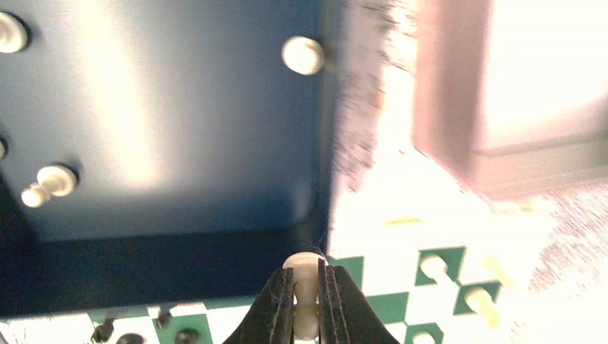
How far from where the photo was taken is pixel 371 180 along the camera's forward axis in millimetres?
184

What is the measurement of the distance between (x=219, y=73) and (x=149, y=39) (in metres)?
0.033

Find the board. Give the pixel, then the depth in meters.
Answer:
(390, 304), 0.231 meters

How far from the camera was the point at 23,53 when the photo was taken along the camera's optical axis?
0.133m

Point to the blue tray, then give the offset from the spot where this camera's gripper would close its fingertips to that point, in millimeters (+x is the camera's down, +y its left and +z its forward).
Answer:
[179, 107], offset (-67, 64, 55)

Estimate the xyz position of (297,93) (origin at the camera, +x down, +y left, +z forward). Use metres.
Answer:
(-0.041, 0.004, 0.155)

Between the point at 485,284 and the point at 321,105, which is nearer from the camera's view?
the point at 321,105

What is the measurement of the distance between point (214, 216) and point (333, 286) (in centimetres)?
11.8

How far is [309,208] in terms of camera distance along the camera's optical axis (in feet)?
0.606

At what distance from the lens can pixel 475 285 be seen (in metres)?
0.235

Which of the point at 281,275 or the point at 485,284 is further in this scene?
the point at 485,284

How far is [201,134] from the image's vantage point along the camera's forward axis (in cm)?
15.7

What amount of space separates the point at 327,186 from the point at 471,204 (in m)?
0.103

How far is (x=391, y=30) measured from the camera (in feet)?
0.489

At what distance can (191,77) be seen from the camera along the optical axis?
5.71 inches

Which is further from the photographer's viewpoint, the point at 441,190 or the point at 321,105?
the point at 441,190

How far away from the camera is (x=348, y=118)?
166 mm

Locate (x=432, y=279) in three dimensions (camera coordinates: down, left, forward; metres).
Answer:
(0.078, -0.094, 0.226)

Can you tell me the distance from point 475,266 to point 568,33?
0.158 metres
